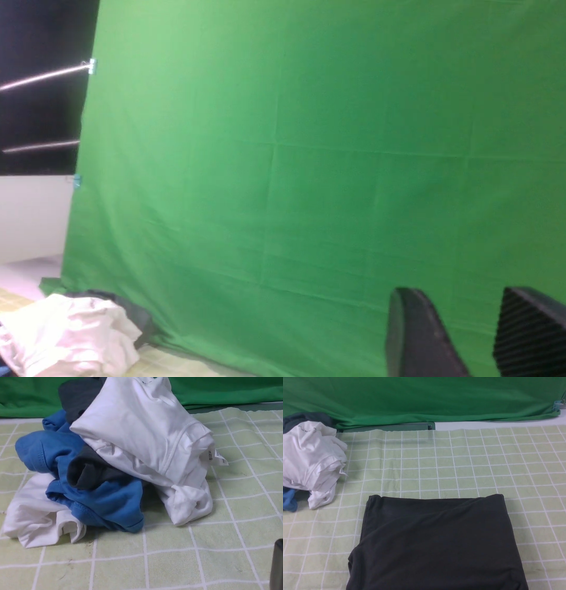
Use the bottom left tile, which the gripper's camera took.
Along the camera's viewing axis, point column 132, row 406 is 0.364 m out.
Behind the cloth at pixel column 120, row 453, at a greater camera distance, sits point column 267, row 424, by 0.197 m.
Judging by eye, point column 65, row 458 is 0.338 m from the camera.
The vector from the cloth at pixel column 120, row 453 to point column 5, row 464 has a length of 0.203 m.
In this image, the depth of point column 5, row 464 is roughly 0.473 m.
Looking at point column 26, row 436 and point column 176, row 565, the camera sits closer to point column 176, row 565.
In camera coordinates, point column 73, row 581 has a depth of 0.302 m.
From point column 132, row 406 to point column 267, row 424 it is 0.275 m.
